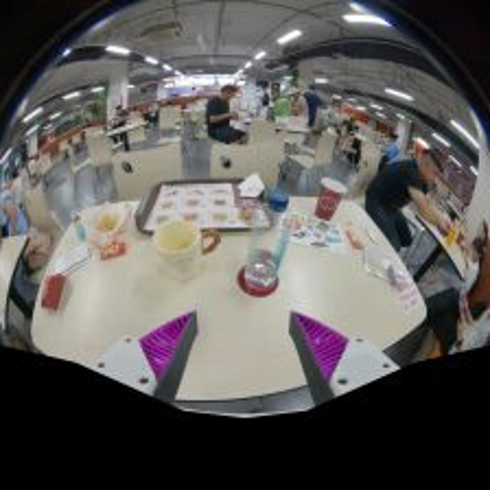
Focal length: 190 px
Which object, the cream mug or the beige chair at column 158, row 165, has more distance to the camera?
beige chair
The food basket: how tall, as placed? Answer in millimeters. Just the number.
58
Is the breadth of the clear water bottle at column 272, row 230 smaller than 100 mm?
yes
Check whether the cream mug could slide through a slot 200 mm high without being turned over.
yes
